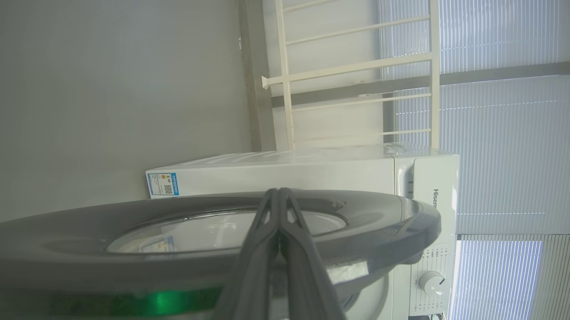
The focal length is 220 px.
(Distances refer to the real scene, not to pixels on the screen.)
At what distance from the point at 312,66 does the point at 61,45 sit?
0.958 metres

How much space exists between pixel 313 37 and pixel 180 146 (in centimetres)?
83.4

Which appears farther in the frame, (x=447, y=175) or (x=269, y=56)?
(x=269, y=56)

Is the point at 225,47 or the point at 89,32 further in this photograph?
the point at 225,47

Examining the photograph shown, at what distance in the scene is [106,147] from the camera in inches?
21.40

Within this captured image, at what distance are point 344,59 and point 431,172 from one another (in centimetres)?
86.1

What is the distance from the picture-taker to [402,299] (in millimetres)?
439

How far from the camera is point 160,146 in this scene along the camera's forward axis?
700mm

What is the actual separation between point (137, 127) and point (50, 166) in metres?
0.233

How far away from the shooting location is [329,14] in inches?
41.87

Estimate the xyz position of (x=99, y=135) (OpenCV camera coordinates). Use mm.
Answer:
(-463, -49, 530)

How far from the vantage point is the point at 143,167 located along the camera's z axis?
637mm

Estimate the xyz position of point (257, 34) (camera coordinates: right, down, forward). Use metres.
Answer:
(-0.156, -0.680, 1.215)

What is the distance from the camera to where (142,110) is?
2.125ft

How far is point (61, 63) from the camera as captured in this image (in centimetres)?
45.9

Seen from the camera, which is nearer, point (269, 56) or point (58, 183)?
point (58, 183)

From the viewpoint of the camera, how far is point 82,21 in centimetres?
50.0
